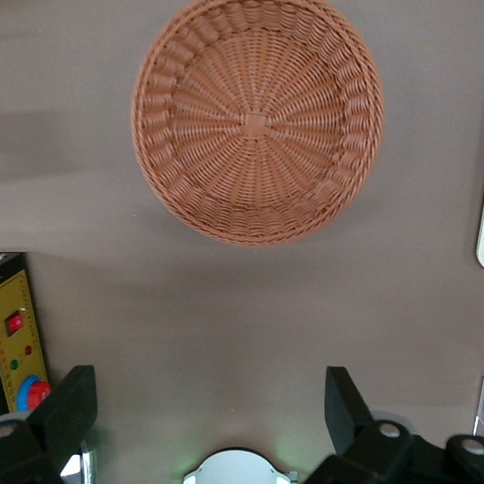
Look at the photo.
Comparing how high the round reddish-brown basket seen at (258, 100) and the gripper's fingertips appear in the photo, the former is higher.
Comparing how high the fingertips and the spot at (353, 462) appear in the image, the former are higher.
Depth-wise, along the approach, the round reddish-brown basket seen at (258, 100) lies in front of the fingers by 35.7 centimetres.
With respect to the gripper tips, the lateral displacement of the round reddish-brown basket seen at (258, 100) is 3.4 centimetres right.
